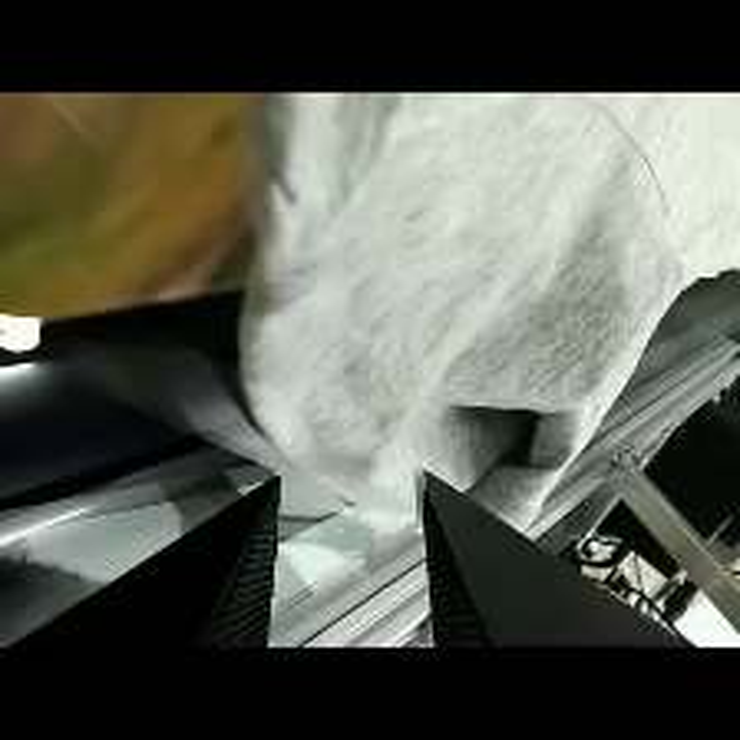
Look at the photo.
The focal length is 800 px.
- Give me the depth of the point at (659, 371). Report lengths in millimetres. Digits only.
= 595
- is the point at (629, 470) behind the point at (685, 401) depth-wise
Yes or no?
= No
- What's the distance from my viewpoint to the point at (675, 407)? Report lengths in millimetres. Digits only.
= 597
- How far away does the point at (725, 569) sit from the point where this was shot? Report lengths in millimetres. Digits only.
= 446
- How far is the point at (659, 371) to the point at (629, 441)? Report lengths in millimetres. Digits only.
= 99
